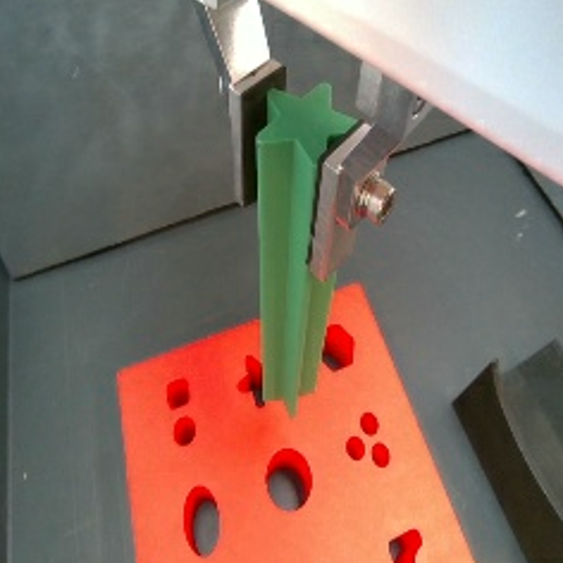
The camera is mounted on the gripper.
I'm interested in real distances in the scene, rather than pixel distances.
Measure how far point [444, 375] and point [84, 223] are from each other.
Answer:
16.0 inches
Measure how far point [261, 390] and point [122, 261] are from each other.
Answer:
7.9 inches
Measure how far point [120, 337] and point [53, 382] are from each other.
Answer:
2.7 inches
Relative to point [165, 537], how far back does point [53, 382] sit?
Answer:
3.7 inches
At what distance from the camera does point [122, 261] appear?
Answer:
16.5 inches
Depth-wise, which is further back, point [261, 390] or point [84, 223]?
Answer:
point [84, 223]
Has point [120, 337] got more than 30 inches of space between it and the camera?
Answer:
nope
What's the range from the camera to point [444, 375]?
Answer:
15.0 inches
